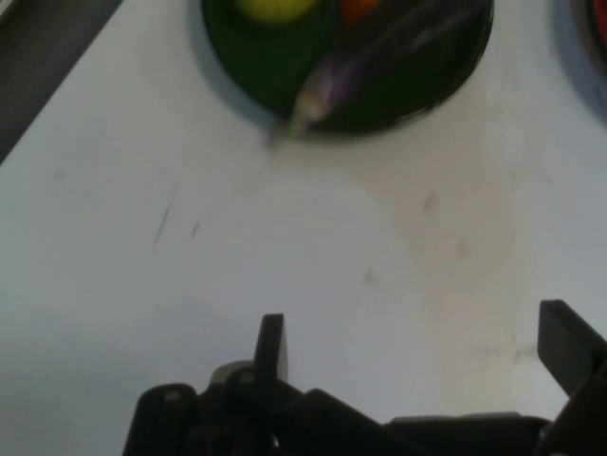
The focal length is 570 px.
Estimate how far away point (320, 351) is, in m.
0.407
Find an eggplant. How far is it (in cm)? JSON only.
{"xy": [396, 28], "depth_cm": 40.3}
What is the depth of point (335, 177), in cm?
43.7
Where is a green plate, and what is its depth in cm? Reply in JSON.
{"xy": [268, 62], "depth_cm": 45.0}
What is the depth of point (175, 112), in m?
0.441
